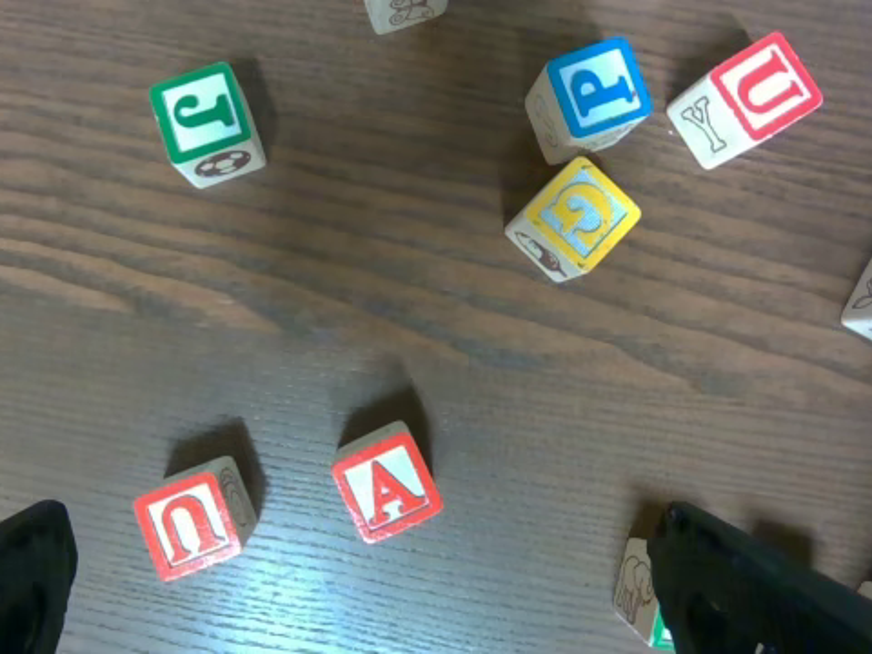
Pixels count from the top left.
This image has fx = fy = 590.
If someone accidentally deleted half the image and the block near x=758, y=91 vanished, which half went, left or right?

Right

If I want to set a napkin beside the wooden cube near x=197, y=515 on the side facing the block near x=758, y=91, which side of the wooden cube near x=197, y=515 is that in the image, right or left?

Right

If a left-to-right scan line sweeps across the photo, does it pass the gripper after or before the wooden cube near x=197, y=515?

After

